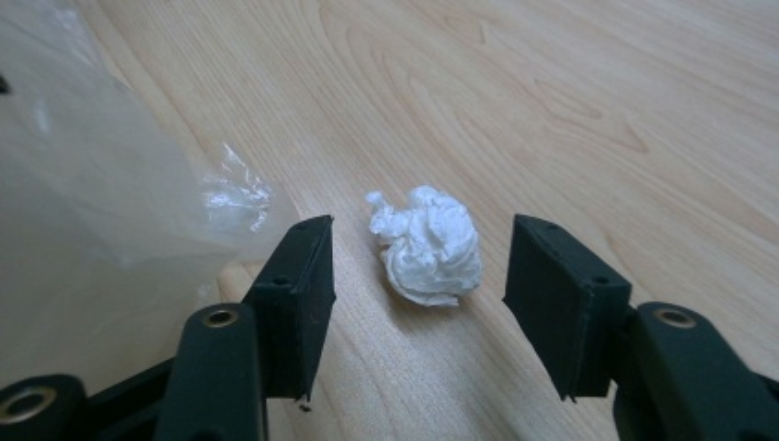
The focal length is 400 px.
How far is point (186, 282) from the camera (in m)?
0.124
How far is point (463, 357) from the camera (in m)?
0.123
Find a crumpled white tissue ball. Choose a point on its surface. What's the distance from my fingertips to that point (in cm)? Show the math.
Where the fingertips would meet: pixel (420, 243), depth ≈ 11.2 cm
Crumpled white tissue ball: pixel (427, 245), depth ≈ 11.8 cm
Ahead = object depth - fingertip depth = 11.8 - 11.2 = 0.6 cm
Right of the fingertips ≈ 0.3 cm
Down from the fingertips ≈ 0.1 cm
Total distance = sqrt(ahead^2 + right^2 + down^2) = sqrt(0.6^2 + 0.3^2 + 0.1^2) = 0.7 cm
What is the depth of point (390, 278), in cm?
12.3
